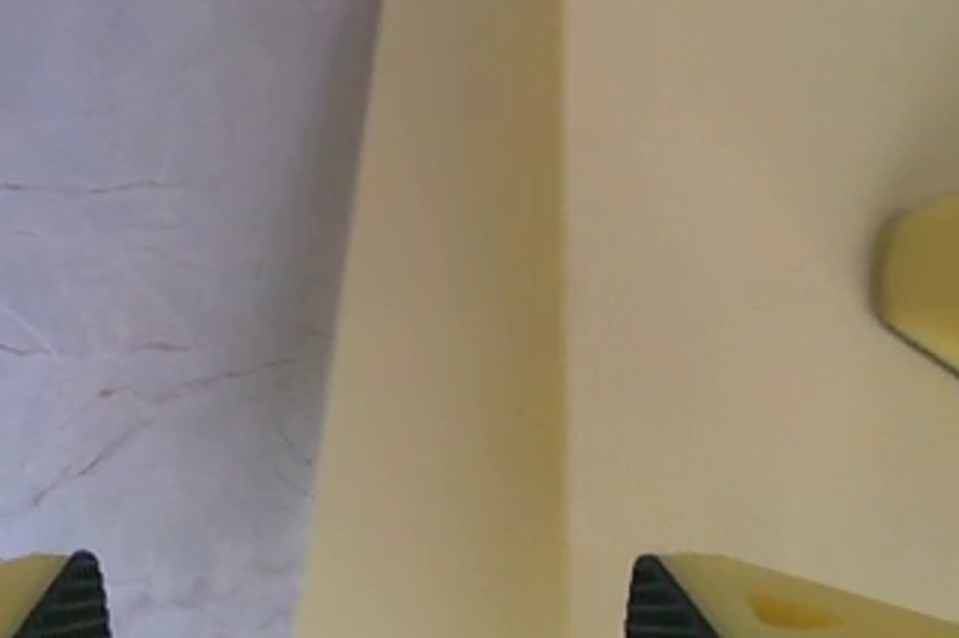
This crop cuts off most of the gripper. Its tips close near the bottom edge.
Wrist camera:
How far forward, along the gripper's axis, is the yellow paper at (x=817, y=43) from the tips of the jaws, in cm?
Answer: about 9.0 centimeters
